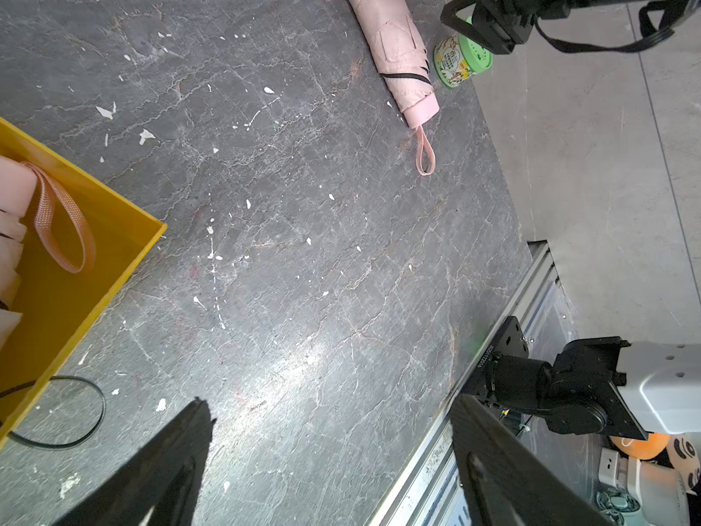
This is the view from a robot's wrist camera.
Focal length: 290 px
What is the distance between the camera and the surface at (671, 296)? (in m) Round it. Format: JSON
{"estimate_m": 0.53}
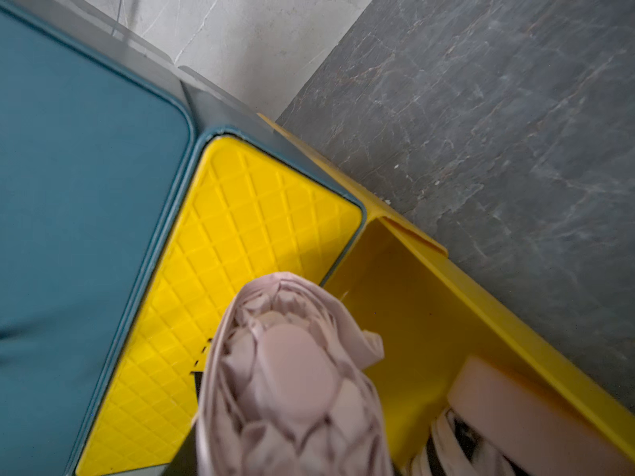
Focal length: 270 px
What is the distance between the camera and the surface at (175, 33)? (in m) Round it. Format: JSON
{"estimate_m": 0.32}
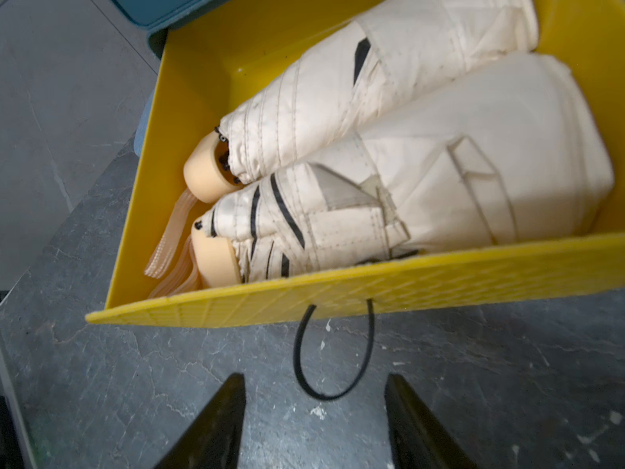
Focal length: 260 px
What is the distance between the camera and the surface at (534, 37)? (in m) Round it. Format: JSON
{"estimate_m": 0.10}
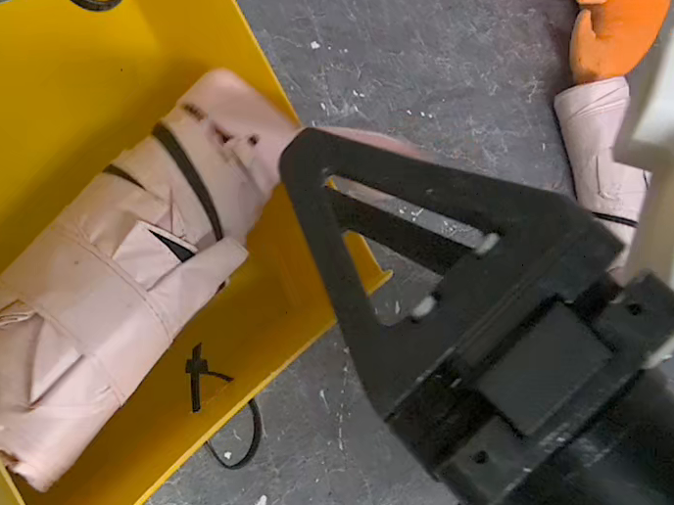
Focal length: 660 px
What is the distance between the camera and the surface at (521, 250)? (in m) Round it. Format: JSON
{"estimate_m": 0.17}
